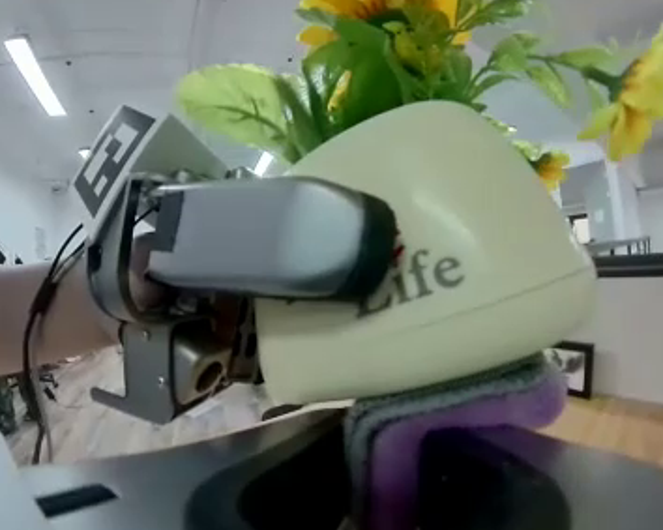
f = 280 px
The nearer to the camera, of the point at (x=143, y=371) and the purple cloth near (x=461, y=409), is the purple cloth near (x=461, y=409).
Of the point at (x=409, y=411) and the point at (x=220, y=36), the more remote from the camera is the point at (x=220, y=36).
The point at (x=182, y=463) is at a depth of 5.8 cm.
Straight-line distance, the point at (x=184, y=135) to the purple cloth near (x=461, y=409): 15.4 cm.
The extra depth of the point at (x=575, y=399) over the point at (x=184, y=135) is 25.3 cm.
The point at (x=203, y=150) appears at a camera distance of 13.6 cm.
